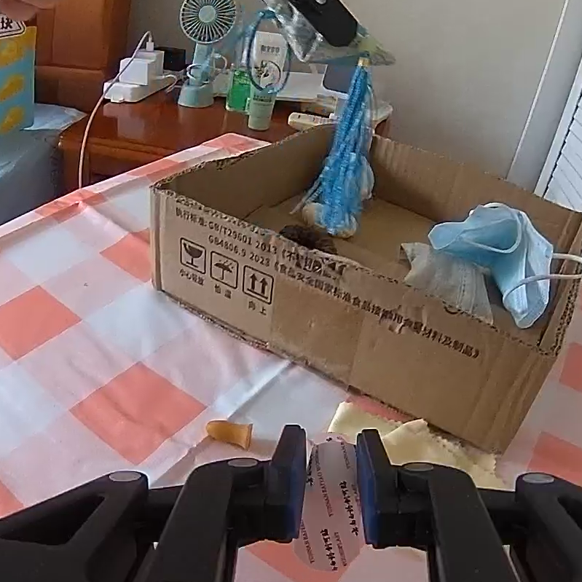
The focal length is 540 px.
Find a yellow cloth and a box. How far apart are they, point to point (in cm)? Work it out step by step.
Yellow cloth: pixel (426, 441), depth ≈ 28.6 cm
Box: pixel (350, 317), depth ≈ 29.0 cm
Offset in the image plane ≈ 7.9 cm
Depth offset = 29.0 - 28.6 = 0.4 cm
Distance = sqrt(offset in the image plane^2 + depth offset^2) = sqrt(7.9^2 + 0.4^2) = 7.9 cm
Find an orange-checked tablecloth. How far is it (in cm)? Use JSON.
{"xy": [20, 327], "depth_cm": 30.9}
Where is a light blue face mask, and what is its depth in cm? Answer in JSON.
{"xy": [502, 250], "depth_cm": 38.0}
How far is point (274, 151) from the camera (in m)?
0.424
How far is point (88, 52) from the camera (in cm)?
80.6
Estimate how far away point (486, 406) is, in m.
0.274
